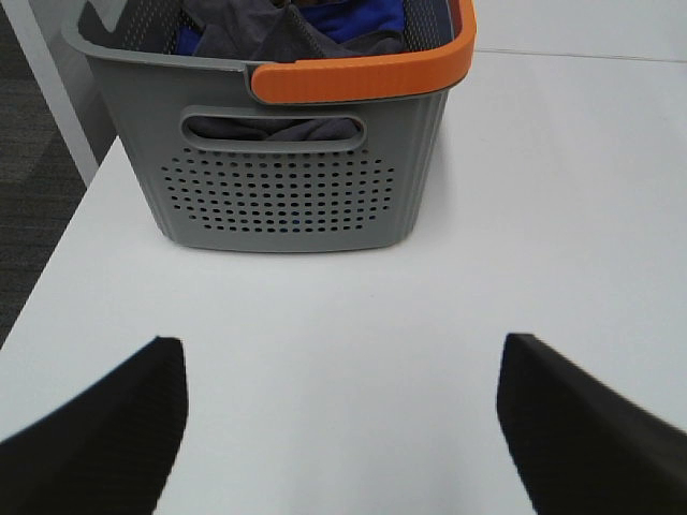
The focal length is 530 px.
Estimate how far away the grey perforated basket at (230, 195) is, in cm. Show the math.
Real size ≈ 24.1 cm
Edges: (103, 96), (418, 201)
Size in the image = √((418 - 103)² + (201 - 96)²) = 332 px
Depth = focal length · real size / size in the image = 530 · 24.1 / 332 = 38.5 cm
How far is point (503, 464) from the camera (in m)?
0.350
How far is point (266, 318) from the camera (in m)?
0.420
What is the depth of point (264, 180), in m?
0.385
